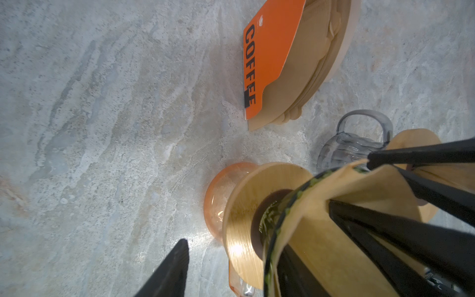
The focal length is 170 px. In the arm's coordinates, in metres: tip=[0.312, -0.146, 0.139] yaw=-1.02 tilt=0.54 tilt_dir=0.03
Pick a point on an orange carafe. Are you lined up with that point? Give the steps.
Orange carafe: pixel (218, 190)
Going straight down, the gripper lands at: (219, 224)
Error right in the picture ≈ 0.020 m
Error up in the picture ≈ 0.003 m
Picture right, in the arm's axes = (cos(yaw), sin(yaw)) = (cos(-1.02), sin(-1.02)) = (0.523, -0.852)
Picture up, in the arm's axes = (-sin(yaw), cos(yaw)) = (0.852, 0.523)
Move = error right * picture right + error up * picture up = 0.020 * (0.523, -0.852) + 0.003 * (0.852, 0.523) = (0.013, -0.015) m
Target = tip + move = (0.312, -0.146) + (0.013, -0.015) = (0.325, -0.161) m
Length of the move = sqrt(0.013^2 + (-0.015)^2) = 0.01985 m
Lined up (within 0.02 m)? 0.01985 < 0.02, so yes
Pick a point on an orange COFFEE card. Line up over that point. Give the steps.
Orange COFFEE card: pixel (269, 51)
Going straight down, the gripper lands at: (219, 224)
Error right in the picture ≈ 0.059 m
Error up in the picture ≈ 0.147 m
Picture right, in the arm's axes = (cos(yaw), sin(yaw)) = (cos(-1.02), sin(-1.02)) = (0.523, -0.852)
Picture up, in the arm's axes = (-sin(yaw), cos(yaw)) = (0.852, 0.523)
Move = error right * picture right + error up * picture up = 0.059 * (0.523, -0.852) + 0.147 * (0.852, 0.523) = (0.156, 0.027) m
Target = tip + move = (0.312, -0.146) + (0.156, 0.027) = (0.468, -0.119) m
Length of the move = sqrt(0.156^2 + 0.027^2) = 0.158 m
Lined up already (within 0.02 m)? 0.158 >= 0.02, so no
